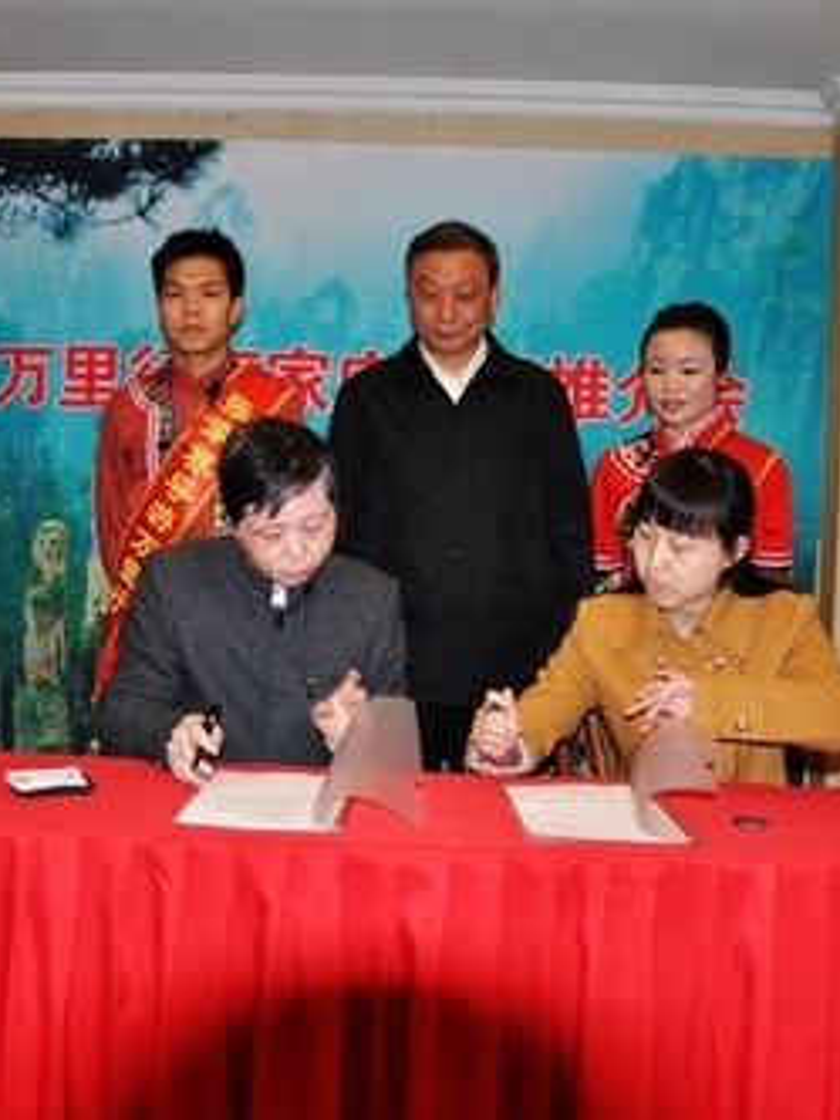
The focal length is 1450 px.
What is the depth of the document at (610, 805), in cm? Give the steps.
Endpoints: (506, 787), (716, 787)
True size ≈ 29.0 cm
Size in pixels = 716 − 506 = 210 px
Distance from the camera = focal length × true size / size in pixels = 1450 × 29.0 / 210 = 200.2 cm
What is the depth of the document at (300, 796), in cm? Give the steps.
Endpoints: (175, 818), (423, 802)
True size ≈ 34.8 cm
Size in pixels = √((423 − 175)² + (818 − 802)²) = 249 px
Distance from the camera = focal length × true size / size in pixels = 1450 × 34.8 / 249 = 202.7 cm
